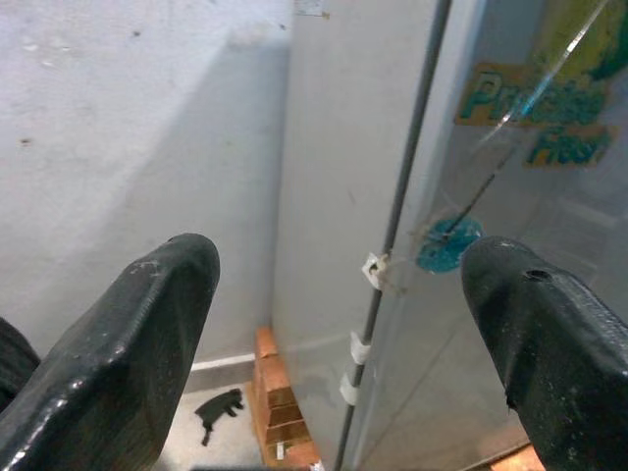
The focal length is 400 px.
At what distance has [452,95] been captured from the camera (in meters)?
0.323

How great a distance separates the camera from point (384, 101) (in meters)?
0.412

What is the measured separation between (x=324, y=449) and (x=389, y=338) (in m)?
0.350

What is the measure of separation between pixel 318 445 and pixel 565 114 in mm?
642

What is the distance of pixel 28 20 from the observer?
0.590 metres

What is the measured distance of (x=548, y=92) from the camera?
13.69 inches

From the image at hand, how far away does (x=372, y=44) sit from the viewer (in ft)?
1.395

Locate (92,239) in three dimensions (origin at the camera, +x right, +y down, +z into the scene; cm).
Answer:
(-43.3, 0.3, 77.2)

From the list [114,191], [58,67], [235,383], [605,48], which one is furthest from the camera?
[235,383]

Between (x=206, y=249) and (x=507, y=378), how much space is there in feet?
0.219

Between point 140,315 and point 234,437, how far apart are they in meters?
0.993

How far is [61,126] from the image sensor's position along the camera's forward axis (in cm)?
66.7

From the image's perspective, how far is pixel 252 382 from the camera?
3.372 feet

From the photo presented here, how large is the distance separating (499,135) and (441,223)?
3.69 inches

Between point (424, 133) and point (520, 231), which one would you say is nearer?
point (424, 133)

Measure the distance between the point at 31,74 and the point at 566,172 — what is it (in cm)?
75.9

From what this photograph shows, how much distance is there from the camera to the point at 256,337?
3.231ft

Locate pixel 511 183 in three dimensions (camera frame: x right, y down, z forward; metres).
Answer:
(0.191, -0.054, 0.386)

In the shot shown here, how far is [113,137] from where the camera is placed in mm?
703

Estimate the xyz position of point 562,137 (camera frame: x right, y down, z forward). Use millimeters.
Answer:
(239, -98, 382)

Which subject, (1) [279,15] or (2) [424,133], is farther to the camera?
(1) [279,15]

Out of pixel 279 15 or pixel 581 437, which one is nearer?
pixel 581 437

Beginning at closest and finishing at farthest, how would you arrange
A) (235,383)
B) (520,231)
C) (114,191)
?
(520,231), (114,191), (235,383)
